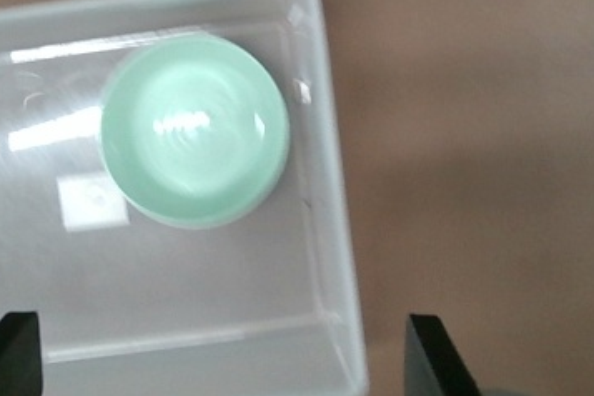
> How far is the white label seen at (x=92, y=200) from where the picture was taken?
44.4 cm
> Is the width of the white label seen at (x=92, y=200) above 10 cm?
no
